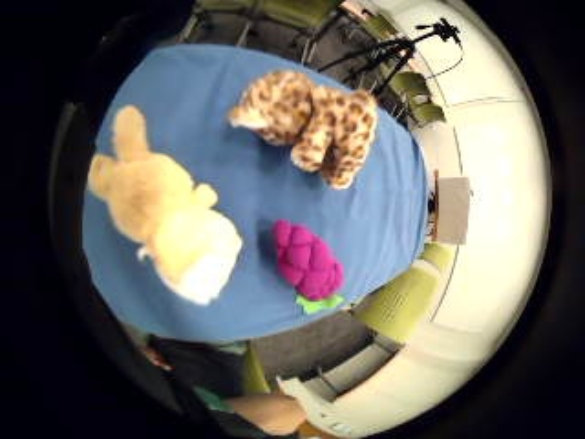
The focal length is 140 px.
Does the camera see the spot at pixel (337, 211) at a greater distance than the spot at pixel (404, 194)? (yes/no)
no

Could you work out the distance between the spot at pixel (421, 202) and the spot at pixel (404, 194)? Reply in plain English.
It's about 17.2 cm.

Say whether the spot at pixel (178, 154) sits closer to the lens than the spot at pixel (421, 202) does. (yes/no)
yes

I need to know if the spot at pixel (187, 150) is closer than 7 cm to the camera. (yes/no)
no

